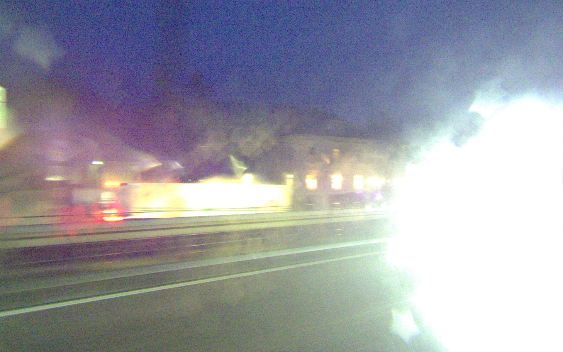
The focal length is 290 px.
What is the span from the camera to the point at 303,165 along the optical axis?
137 ft

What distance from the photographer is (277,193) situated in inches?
1058

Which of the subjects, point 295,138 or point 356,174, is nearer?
point 295,138

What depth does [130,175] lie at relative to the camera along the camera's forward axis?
24.2 meters

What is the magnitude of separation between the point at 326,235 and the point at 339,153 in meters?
37.6

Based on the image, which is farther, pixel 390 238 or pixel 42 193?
pixel 42 193

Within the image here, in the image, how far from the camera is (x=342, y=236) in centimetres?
736

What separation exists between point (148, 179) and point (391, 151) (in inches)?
1623

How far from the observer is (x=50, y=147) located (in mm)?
23382

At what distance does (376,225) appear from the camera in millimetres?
8382

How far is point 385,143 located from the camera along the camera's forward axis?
5165cm

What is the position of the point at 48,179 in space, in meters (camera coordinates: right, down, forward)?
(-18.80, 0.10, 23.12)

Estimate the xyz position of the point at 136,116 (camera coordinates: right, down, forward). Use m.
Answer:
(-19.04, -7.62, 37.34)

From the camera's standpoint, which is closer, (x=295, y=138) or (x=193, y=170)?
(x=193, y=170)

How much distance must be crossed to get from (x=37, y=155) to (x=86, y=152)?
1555 centimetres

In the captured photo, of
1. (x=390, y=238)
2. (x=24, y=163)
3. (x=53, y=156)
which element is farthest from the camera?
(x=53, y=156)

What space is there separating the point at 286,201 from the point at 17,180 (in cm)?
2134

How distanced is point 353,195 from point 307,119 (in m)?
12.8

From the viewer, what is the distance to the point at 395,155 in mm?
52378

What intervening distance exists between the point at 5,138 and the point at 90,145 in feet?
60.3

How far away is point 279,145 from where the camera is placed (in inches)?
1805

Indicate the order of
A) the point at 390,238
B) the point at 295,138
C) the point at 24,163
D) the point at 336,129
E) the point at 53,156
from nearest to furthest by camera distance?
the point at 390,238 < the point at 24,163 < the point at 53,156 < the point at 295,138 < the point at 336,129

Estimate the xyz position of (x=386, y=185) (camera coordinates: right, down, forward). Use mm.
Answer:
(28111, 1873, 78680)
